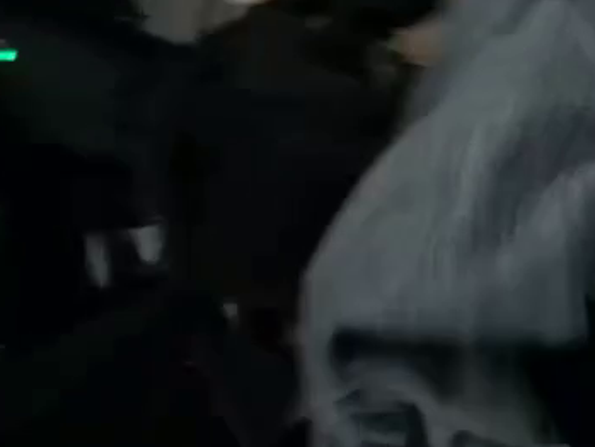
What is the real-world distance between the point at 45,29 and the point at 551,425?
0.168 m

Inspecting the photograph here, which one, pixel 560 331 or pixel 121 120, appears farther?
pixel 121 120

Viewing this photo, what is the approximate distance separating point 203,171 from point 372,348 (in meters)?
0.058

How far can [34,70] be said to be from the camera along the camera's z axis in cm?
16.1

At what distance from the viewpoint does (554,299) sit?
90 millimetres

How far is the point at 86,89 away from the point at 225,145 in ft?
0.195

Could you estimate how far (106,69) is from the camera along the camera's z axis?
160mm

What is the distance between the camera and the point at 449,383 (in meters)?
0.094

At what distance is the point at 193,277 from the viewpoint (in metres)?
0.130

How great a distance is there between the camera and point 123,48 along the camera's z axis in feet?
0.542

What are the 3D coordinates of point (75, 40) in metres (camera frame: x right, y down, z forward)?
(-0.067, -0.055, 0.166)

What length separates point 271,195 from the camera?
0.126 meters

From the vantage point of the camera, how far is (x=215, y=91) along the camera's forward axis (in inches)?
5.35

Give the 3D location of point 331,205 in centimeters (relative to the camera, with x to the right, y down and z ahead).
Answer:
(0.8, -0.4, 12.7)

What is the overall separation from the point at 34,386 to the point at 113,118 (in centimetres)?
10.6

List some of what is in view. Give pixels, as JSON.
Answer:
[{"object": "light grey garment", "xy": [476, 222]}]

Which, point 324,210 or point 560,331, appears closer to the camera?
point 560,331
